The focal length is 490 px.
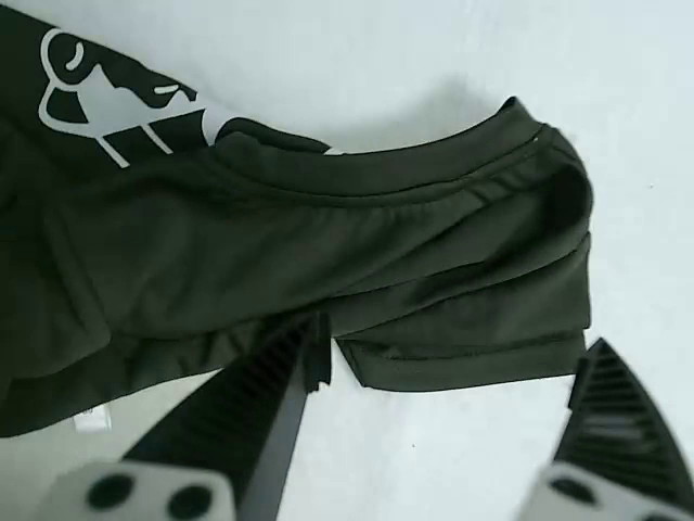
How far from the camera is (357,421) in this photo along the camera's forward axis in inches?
9.38

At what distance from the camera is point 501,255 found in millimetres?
220

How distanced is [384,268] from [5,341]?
153mm

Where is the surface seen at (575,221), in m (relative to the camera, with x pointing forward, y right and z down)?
(0.216, 0.095, -0.017)

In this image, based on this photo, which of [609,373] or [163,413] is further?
[163,413]

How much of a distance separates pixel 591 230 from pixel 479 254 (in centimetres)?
6.2

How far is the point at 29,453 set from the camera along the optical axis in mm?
228

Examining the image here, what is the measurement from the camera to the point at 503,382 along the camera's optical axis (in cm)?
23.4

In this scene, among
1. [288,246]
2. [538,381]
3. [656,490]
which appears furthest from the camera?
[538,381]

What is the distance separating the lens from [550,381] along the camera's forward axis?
0.799 feet

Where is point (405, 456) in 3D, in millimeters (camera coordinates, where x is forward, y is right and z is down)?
(242, 23, 96)

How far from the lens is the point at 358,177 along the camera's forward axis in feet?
0.660

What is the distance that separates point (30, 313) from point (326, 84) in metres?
0.155

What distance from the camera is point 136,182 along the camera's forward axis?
196 millimetres

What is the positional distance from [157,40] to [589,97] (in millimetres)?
197

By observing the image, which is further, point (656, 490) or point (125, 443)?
point (125, 443)

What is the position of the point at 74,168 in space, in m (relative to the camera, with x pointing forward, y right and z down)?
(0.211, -0.122, -0.040)

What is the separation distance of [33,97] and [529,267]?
0.226 metres

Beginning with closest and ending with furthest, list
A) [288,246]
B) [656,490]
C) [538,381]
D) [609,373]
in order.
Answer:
[656,490] → [609,373] → [288,246] → [538,381]

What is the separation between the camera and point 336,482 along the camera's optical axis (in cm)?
24.1

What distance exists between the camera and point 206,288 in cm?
19.9

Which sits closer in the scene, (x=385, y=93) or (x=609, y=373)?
(x=609, y=373)

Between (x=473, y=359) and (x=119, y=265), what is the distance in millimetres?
159
